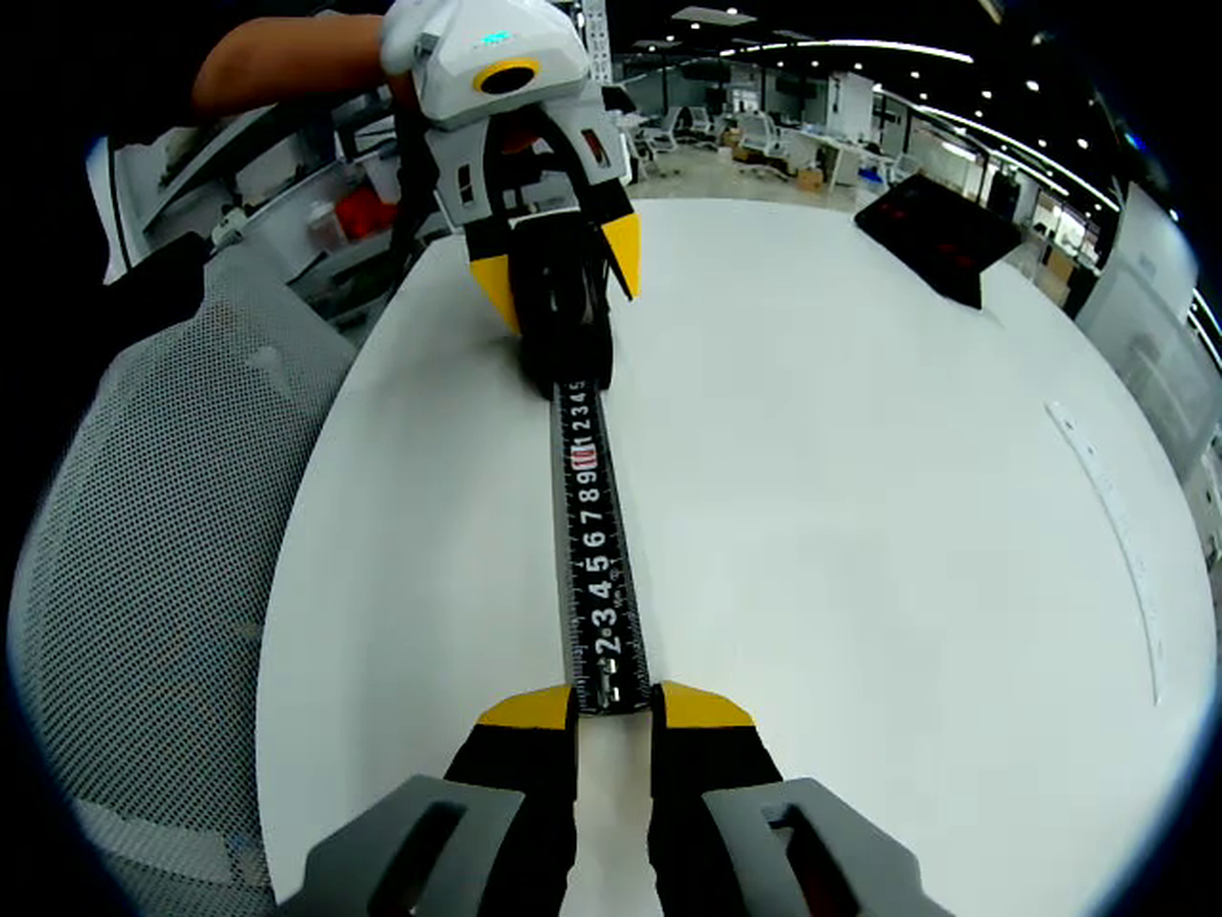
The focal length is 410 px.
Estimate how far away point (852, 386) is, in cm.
20.6
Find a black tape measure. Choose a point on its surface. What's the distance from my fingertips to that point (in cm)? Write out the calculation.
Where the fingertips would meet: at (626, 672), depth: about 12.5 cm
Black tape measure: at (596, 572), depth: about 14.0 cm
Forward = object depth - fingertip depth = 14.0 - 12.5 = 1.5 cm
Right of the fingertips: about -1.0 cm
Down from the fingertips: about -3.2 cm
Total distance = sqrt(forward^2 + right^2 + down^2) = sqrt(1.5^2 + (-1.0)^2 + (-3.2)^2) = 3.7 cm
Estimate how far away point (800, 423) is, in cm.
19.2
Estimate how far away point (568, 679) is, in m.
0.13
